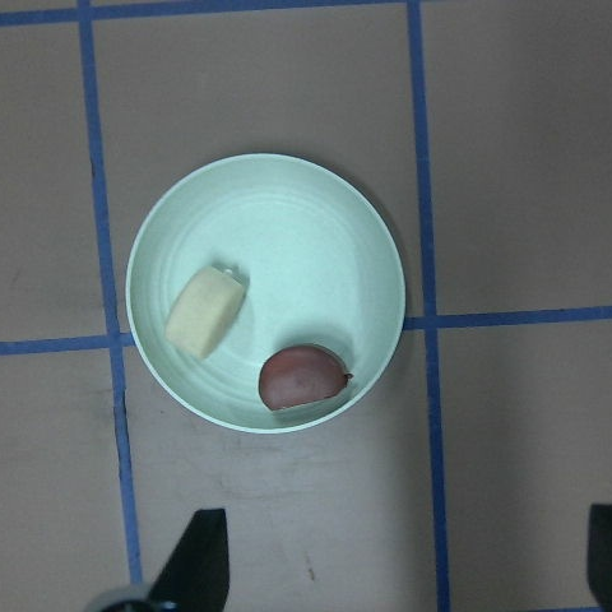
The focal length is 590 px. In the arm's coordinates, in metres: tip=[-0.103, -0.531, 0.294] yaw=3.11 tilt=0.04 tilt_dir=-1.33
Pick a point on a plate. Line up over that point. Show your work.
Plate: at (276, 219)
Spot straight below the gripper: (378, 359)
Offset right in the picture ≈ -0.076 m
Offset up in the picture ≈ 0.105 m
Picture right, in the arm's axes = (cos(yaw), sin(yaw)) = (cos(3.11), sin(3.11)) = (-1.000, 0.032)
Picture up, in the arm's axes = (-sin(yaw), cos(yaw)) = (-0.032, -1.000)
Move = offset right · picture right + offset up · picture up = -0.076 · (-1.000, 0.032) + 0.105 · (-0.032, -1.000) = (0.073, -0.107) m
Goal = tip + move = (-0.103, -0.531) + (0.073, -0.107) = (-0.030, -0.638) m
Distance to move = √(0.073² + (-0.107)²) = 0.130 m
Lined up to begin with (within 0.02 m)? 0.130 ≥ 0.02, so no
